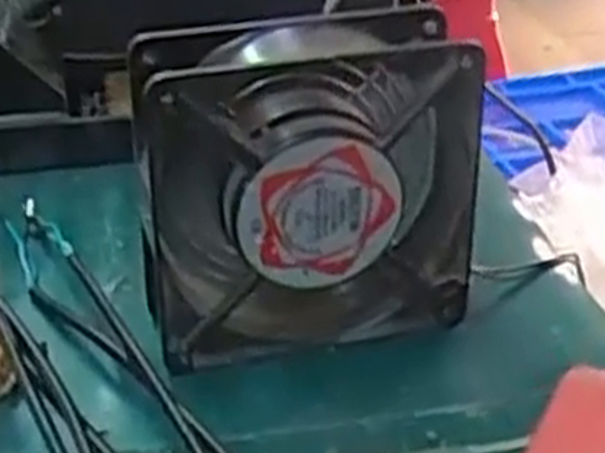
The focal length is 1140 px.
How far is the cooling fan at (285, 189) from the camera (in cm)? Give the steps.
Edge pixels: (306, 15), (306, 346)
True size ≈ 12.4 cm
Apparent size = 346 - 15 = 331 px
Distance from the camera = focal length * true size / apparent size = 1140 * 12.4 / 331 = 42.7 cm
